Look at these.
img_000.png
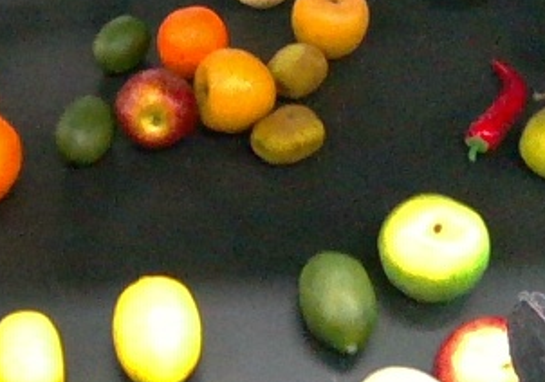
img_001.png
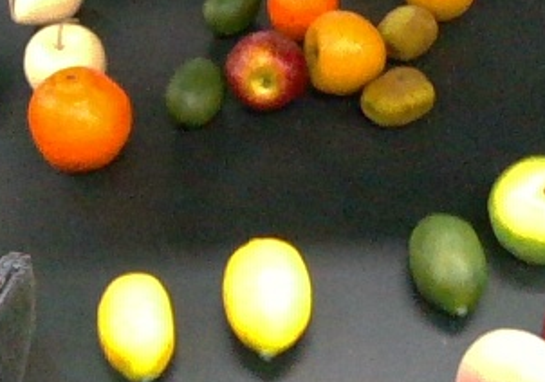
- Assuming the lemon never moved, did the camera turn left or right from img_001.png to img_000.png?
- right
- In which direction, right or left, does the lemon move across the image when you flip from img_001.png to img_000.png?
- left
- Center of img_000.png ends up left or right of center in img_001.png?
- right
